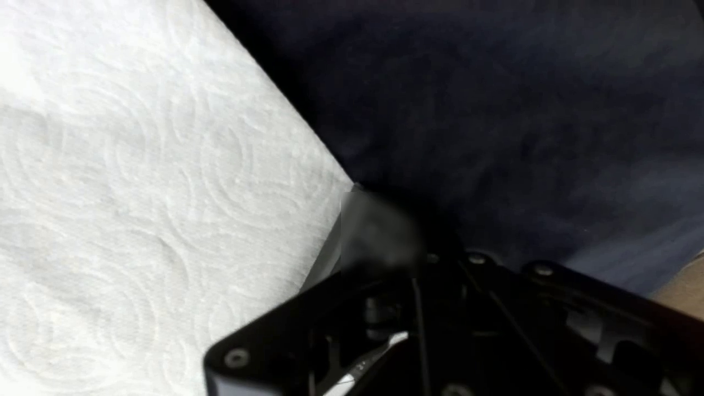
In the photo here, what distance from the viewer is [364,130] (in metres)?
0.19

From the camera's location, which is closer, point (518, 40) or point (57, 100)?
point (57, 100)

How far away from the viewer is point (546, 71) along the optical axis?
19.8cm

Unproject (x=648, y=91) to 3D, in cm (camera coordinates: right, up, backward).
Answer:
(15.3, 5.6, -21.0)

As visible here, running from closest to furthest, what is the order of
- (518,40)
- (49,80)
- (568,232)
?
1. (49,80)
2. (518,40)
3. (568,232)

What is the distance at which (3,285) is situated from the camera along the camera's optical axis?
155 mm

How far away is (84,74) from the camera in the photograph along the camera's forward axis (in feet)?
0.51

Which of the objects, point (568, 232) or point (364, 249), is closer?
point (364, 249)

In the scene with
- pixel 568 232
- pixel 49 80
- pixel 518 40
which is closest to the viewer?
pixel 49 80

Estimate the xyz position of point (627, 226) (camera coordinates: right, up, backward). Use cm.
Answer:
(15.1, -1.5, -22.3)

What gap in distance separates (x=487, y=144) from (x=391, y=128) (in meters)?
0.05

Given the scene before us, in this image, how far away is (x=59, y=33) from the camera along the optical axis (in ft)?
0.49

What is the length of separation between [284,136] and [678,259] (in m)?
0.29

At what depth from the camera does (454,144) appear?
197 millimetres

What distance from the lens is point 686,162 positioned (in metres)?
0.23

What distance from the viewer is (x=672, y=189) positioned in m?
0.23

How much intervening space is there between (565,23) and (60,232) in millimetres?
237

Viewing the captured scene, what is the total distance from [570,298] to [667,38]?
172mm

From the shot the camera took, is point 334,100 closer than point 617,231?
Yes

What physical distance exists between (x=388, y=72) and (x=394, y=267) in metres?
0.10

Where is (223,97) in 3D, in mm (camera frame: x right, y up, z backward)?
(-55, 43, -170)

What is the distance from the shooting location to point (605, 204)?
215mm

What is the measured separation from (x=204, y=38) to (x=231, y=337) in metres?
0.12
